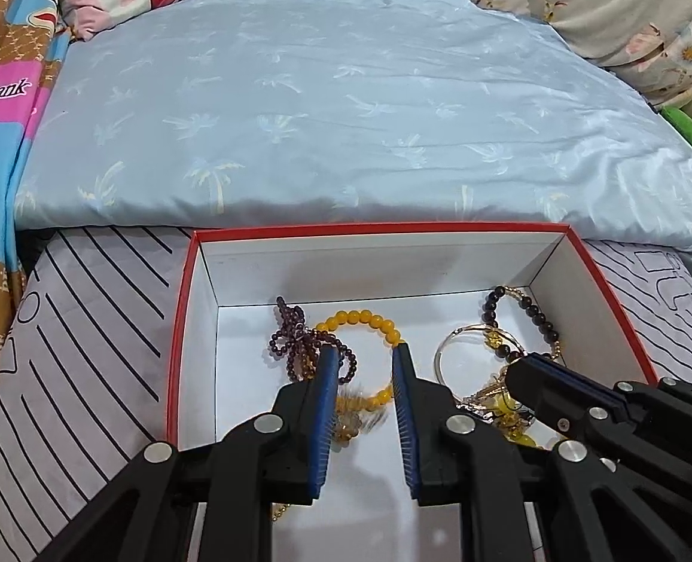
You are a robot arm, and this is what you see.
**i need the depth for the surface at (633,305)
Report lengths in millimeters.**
Roughly 254 mm from the viewpoint.

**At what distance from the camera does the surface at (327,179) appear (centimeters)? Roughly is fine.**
Around 25 cm.

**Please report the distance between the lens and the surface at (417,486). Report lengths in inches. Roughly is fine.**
Roughly 3 in from the viewpoint.

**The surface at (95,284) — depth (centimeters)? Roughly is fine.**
It's roughly 21 cm from the lens.

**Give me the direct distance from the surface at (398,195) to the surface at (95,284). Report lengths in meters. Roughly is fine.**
Somewhere around 0.22 m.

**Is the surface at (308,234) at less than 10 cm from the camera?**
No

